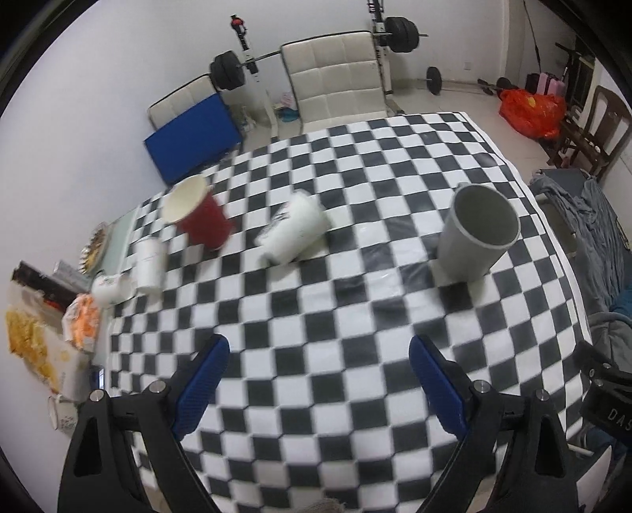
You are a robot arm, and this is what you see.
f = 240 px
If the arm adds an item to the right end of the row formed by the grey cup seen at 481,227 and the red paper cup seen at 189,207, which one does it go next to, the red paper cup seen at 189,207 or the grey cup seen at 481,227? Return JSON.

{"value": "the grey cup"}

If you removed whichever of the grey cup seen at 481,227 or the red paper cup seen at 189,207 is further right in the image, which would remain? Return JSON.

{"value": "the red paper cup"}

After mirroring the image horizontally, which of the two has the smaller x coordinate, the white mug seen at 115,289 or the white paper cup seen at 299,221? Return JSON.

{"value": "the white paper cup"}

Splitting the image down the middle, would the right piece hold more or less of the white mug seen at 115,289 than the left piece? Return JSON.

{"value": "less"}

